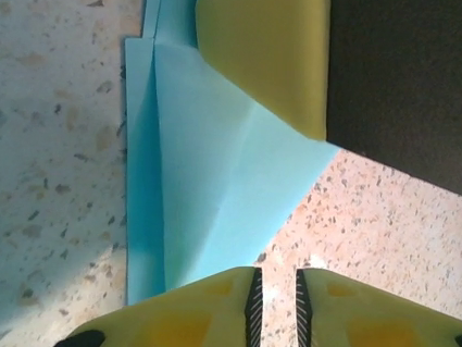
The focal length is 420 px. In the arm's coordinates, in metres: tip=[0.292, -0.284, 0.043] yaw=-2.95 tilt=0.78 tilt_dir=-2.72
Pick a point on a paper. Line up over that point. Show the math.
Paper: pixel (209, 152)
Spot straight below the gripper: (197, 230)
Gap right in the picture ≈ 0.004 m
Gap up in the picture ≈ 0.022 m
Picture right, in the arm's axes = (cos(yaw), sin(yaw)) = (cos(-2.95), sin(-2.95)) = (-0.982, -0.190)
Picture up, in the arm's axes = (-sin(yaw), cos(yaw)) = (0.190, -0.982)
Move = gap right × picture right + gap up × picture up = 0.004 × (-0.982, -0.190) + 0.022 × (0.190, -0.982) = (0.000, -0.022) m
New position = tip + move = (0.292, -0.284) + (0.000, -0.022) = (0.292, -0.306) m
Distance to move = √(0.000² + (-0.022)²) = 0.022 m
Lined up before the move (within 0.02 m)? 0.022 ≥ 0.02, so no
